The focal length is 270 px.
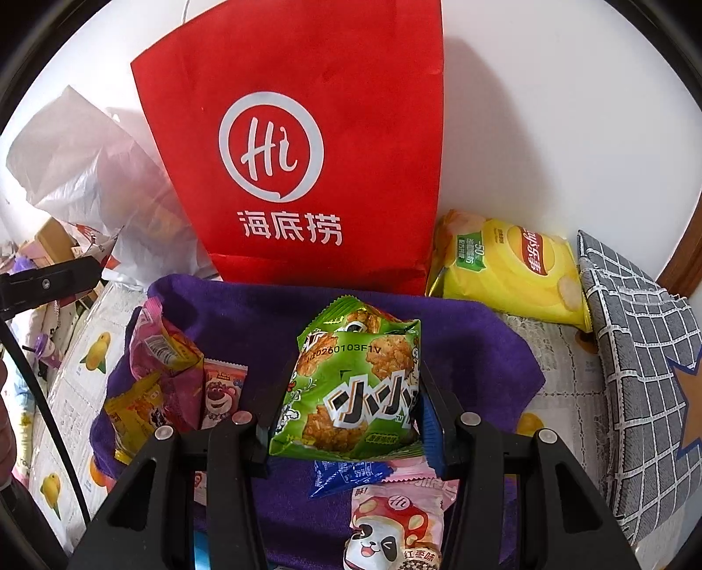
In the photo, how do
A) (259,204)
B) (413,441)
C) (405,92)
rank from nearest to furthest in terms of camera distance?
1. (413,441)
2. (405,92)
3. (259,204)

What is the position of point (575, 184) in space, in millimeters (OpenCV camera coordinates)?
(247, -128, 209)

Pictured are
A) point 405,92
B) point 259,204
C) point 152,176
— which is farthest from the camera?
point 152,176

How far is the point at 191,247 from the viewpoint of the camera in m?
0.269

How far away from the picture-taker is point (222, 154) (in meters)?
0.160

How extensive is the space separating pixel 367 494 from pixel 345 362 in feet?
0.317

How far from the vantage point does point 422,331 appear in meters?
0.215

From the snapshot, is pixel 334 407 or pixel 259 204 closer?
pixel 334 407

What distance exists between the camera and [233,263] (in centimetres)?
25.5

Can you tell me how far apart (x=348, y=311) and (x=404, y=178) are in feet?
0.309

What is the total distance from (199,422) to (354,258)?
0.185 meters

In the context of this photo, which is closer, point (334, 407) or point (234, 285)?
point (334, 407)

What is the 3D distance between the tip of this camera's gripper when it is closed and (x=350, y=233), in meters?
0.103

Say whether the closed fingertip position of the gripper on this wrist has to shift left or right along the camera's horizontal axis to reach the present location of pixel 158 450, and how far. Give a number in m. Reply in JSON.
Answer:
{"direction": "left", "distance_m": 0.058}

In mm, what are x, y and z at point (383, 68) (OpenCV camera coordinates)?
(13, -115, 98)

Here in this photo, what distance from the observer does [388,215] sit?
17.1cm

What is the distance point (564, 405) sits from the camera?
0.166 m

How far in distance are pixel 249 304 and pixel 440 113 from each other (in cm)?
22.1

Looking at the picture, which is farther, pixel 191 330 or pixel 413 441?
pixel 191 330

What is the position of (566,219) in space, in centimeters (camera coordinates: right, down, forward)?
(25.5, -9.6, 24.5)

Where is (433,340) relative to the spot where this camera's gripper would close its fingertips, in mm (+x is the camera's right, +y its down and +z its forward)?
(60, -2, 80)

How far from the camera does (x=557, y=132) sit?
0.176 meters

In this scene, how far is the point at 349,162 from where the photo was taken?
0.148 m

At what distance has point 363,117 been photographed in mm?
124

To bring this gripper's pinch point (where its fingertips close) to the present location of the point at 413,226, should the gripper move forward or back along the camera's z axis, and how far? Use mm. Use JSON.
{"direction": "forward", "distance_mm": 44}

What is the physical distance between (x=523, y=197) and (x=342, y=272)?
0.721 feet

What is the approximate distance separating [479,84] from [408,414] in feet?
0.876
